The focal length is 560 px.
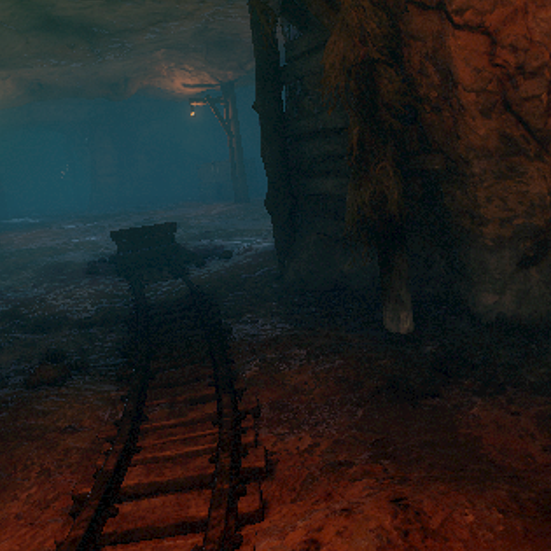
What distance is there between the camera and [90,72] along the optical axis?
19529mm

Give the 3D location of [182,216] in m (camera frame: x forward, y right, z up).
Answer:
(19.93, -3.19, 2.15)

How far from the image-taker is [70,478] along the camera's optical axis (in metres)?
3.88

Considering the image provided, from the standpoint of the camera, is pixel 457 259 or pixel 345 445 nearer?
pixel 345 445

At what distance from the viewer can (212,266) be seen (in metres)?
10.0

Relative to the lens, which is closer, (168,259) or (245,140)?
(168,259)

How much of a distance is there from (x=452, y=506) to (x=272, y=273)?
615 centimetres

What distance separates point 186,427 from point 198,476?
0.63m

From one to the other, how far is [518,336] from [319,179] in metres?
3.23

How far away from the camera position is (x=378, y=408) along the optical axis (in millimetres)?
4352

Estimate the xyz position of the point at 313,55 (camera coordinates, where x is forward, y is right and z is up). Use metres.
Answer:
(6.65, 0.49, 2.70)

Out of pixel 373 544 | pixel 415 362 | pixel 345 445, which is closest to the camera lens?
pixel 373 544

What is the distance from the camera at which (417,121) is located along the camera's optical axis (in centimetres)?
547

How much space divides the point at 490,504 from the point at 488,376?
1968 mm

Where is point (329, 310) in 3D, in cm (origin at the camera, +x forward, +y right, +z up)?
(676, 68, -40)

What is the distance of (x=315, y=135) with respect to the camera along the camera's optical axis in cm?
742

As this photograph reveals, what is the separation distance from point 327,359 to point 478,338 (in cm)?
153

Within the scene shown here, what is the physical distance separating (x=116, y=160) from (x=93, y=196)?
7.27ft

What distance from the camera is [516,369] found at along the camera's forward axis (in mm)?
4566

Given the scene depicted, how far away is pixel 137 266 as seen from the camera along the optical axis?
1059 cm

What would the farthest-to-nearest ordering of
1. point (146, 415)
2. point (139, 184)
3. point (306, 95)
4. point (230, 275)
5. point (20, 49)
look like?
1. point (139, 184)
2. point (20, 49)
3. point (230, 275)
4. point (306, 95)
5. point (146, 415)

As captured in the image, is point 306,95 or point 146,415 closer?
point 146,415

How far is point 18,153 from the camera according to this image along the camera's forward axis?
35253 millimetres
